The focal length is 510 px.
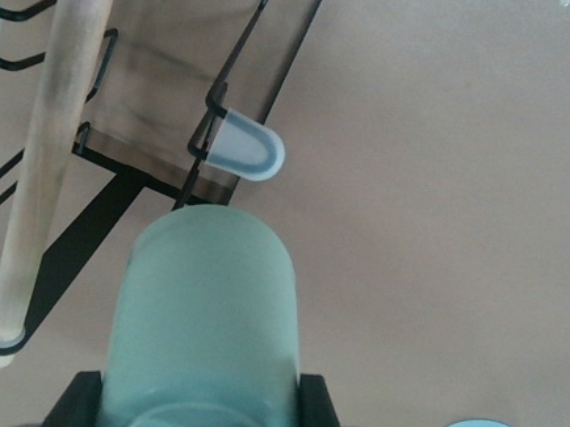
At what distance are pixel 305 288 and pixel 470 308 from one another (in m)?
0.12

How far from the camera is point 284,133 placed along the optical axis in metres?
0.33

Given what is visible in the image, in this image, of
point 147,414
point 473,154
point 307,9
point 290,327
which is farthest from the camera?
point 473,154

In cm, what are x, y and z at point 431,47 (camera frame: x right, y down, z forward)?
(8.2, -9.4, 29.5)

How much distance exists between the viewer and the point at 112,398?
13.0cm

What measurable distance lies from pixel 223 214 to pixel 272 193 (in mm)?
159

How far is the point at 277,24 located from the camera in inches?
11.61

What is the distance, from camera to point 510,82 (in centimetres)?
30.2

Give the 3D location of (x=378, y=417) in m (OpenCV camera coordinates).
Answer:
(0.079, 0.173, 0.439)

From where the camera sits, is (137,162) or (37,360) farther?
(37,360)

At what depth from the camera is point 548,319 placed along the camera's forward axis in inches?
14.82

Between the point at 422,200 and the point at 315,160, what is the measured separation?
74 millimetres

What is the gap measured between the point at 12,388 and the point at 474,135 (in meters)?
0.46

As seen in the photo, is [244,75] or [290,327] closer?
[290,327]

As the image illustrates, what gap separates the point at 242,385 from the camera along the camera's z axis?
0.414ft

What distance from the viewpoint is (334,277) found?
1.231 feet

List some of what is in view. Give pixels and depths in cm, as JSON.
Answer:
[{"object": "peg", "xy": [246, 147], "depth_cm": 17.3}]

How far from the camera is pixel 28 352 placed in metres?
0.44
